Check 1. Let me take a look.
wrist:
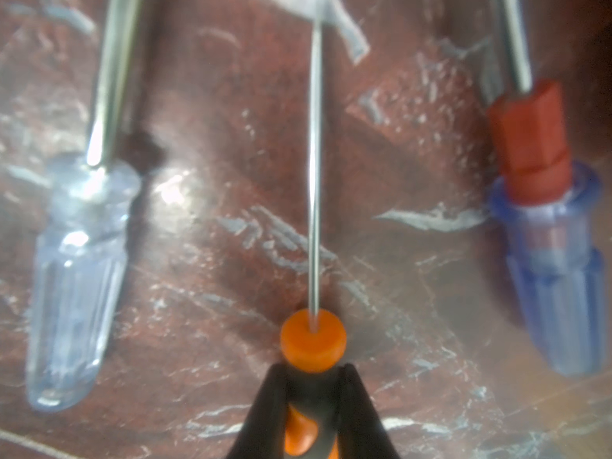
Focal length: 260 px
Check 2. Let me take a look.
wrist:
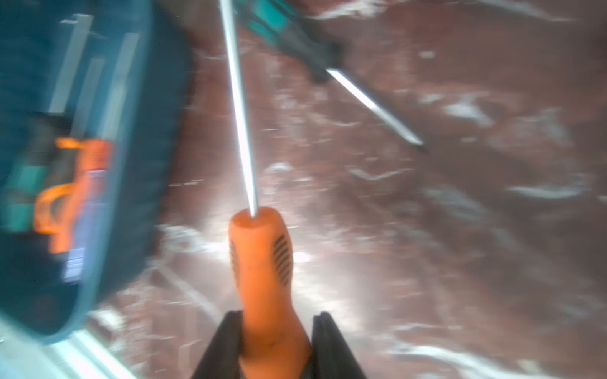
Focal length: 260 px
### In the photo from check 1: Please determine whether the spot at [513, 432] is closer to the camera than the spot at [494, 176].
No

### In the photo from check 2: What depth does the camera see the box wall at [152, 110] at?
15.4 cm

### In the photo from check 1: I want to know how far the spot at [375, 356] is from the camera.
10.6 cm

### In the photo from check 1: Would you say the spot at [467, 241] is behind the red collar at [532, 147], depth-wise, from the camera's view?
Yes

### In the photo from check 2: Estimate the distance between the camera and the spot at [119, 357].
22.7 cm

